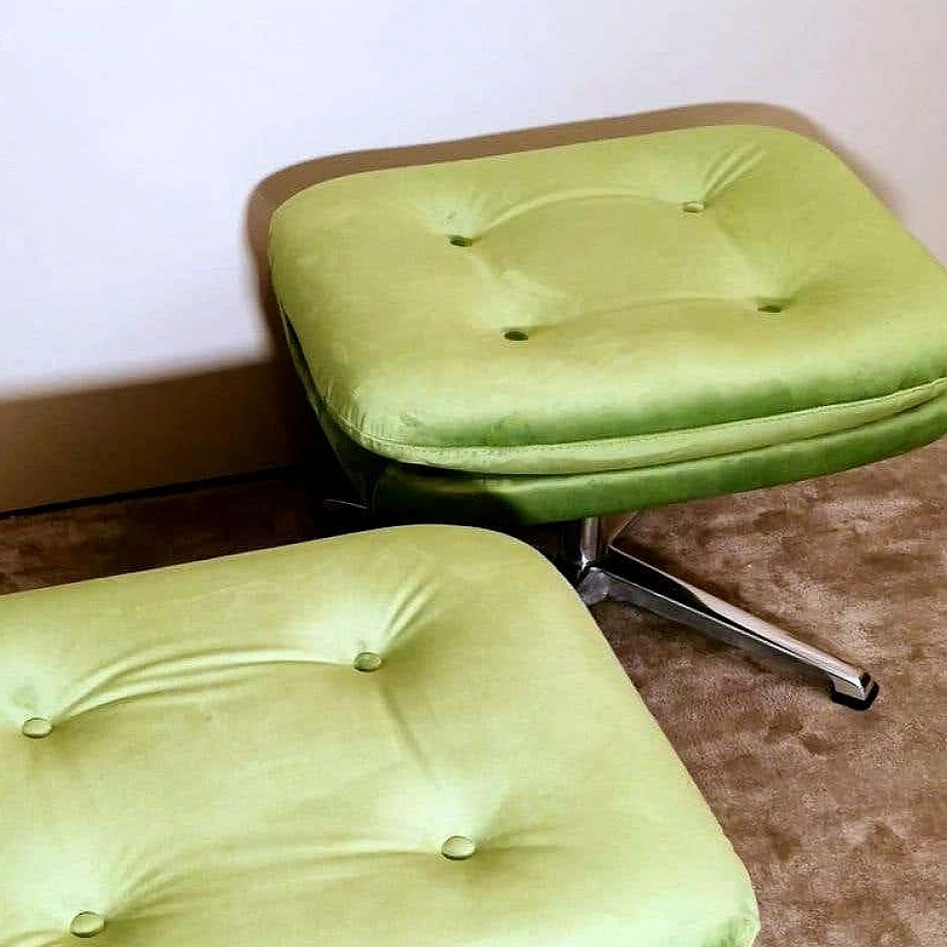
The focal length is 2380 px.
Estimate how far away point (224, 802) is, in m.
1.35
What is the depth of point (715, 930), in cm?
131.6
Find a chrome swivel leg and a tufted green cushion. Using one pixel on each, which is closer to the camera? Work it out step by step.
Chrome swivel leg: at (698, 609), depth ≈ 182.7 cm
Tufted green cushion: at (223, 869), depth ≈ 132.5 cm
Compare the depths: 132.5 < 182.7
Closer to the camera: tufted green cushion
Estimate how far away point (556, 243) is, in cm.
166.9
